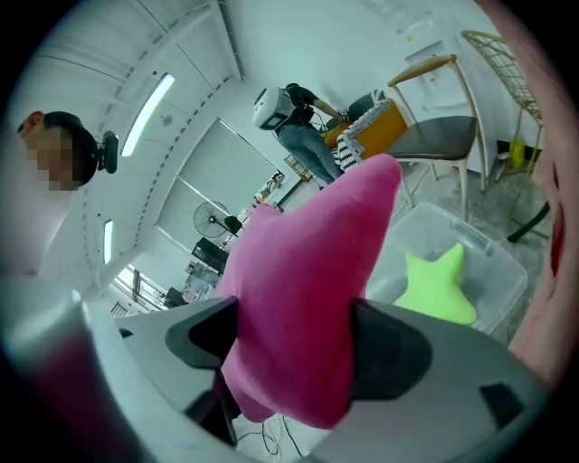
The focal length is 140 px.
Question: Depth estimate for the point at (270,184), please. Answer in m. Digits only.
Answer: 3.07

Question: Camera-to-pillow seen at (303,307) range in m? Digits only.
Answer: 0.07

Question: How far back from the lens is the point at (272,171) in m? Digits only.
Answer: 3.10

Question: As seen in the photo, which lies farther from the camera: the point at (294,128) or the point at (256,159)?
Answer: point at (256,159)

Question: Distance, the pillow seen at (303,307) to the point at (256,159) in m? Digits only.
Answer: 3.44

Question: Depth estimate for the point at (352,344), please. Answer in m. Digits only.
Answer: 0.07

